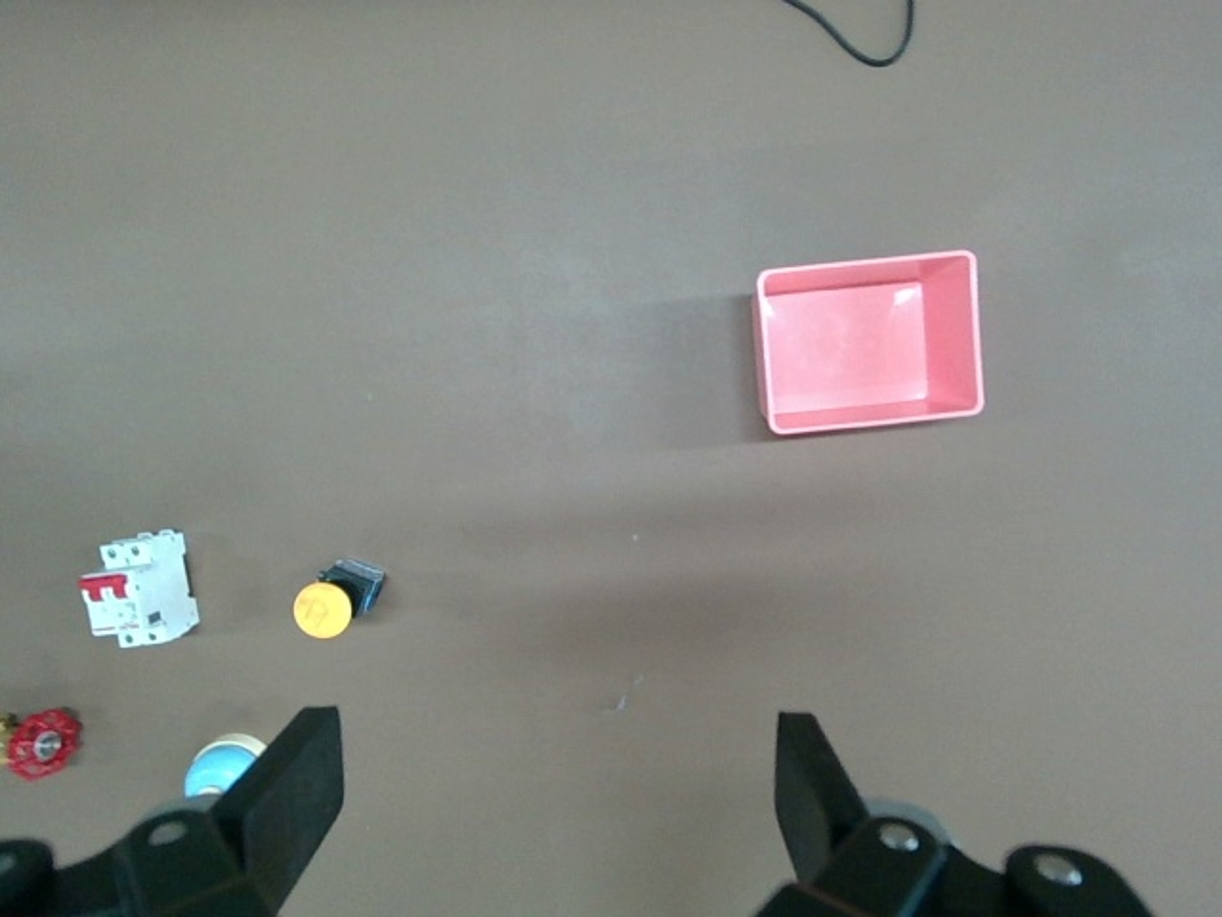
How wide should I open the fingers to get around the yellow cap at (325, 606)? Answer: 4cm
Report the depth value at the yellow cap at (325, 606). Answer: 51cm
At what distance from the camera does the pink square plastic bin appear? Answer: 56cm
